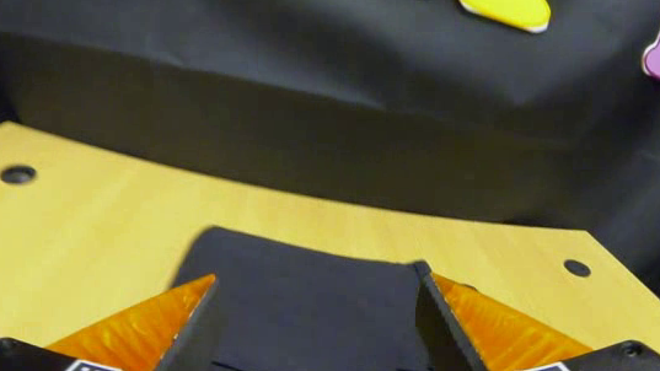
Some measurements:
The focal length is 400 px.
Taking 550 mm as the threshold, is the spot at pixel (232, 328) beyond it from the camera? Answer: Nope
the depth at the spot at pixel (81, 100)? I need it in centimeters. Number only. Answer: 46.0
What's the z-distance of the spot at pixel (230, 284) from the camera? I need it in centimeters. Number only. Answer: 36.8
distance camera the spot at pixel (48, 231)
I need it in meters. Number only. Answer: 0.347
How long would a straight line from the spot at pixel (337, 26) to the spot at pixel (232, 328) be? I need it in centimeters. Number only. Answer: 38.1
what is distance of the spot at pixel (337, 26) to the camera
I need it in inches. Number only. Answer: 16.7
